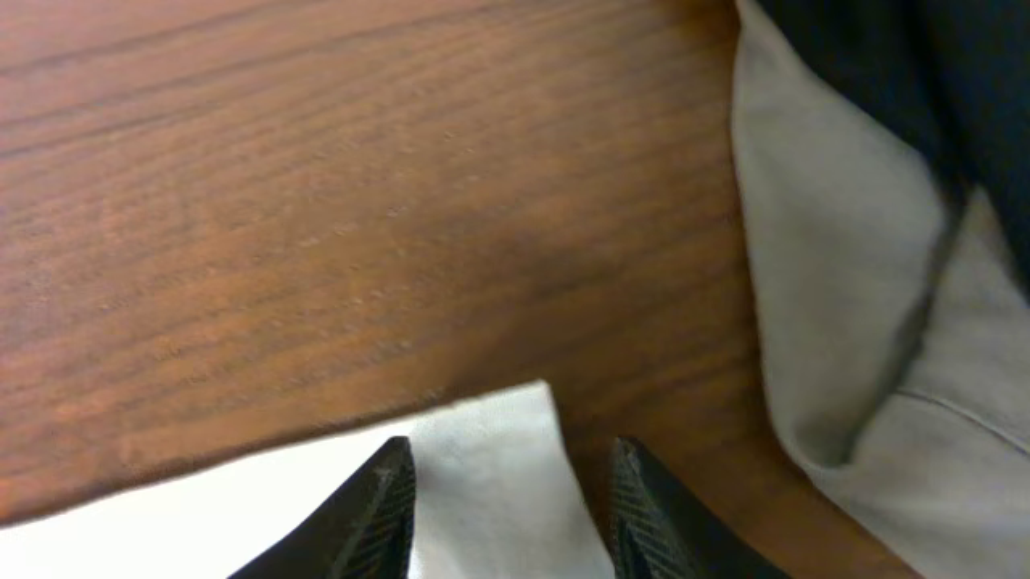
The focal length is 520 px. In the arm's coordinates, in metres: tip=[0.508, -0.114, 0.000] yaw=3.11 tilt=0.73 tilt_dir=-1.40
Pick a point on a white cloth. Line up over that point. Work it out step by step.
White cloth: pixel (502, 520)
Spot straight below the gripper: (516, 476)
Error right in the picture ≈ -0.003 m
Error up in the picture ≈ -0.008 m
Picture right, in the arm's axes = (cos(yaw), sin(yaw)) = (cos(3.11), sin(3.11)) = (-1.000, 0.032)
Picture up, in the arm's axes = (-sin(yaw), cos(yaw)) = (-0.032, -1.000)
Move = error right × picture right + error up × picture up = -0.003 × (-1.000, 0.032) + (-0.008) × (-0.032, -1.000) = (0.003, 0.008) m
Target = tip + move = (0.508, -0.114) + (0.003, 0.008) = (0.511, -0.106) m
Length of the move = √(0.003² + 0.008²) = 0.009 m
Lined up to begin with (within 0.02 m)? 0.009 < 0.02, so yes
